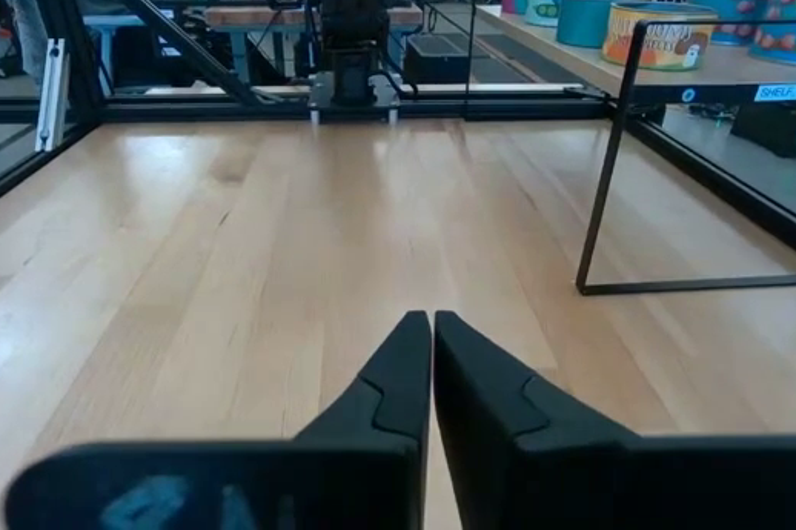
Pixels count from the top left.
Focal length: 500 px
### Along the approach axis only, how far from the fingertips to the blue can at <746, 8>? I need it in cm. A rough figure will do.
That'd be 32cm.

### The blue can at <746, 8> - right of the hand or not? Answer yes or no.
yes

### Seen from my wrist camera, is the blue can at <746, 8> above or below my line, and how far? I need it in cm. A rough figure will do.
Move 10cm up.

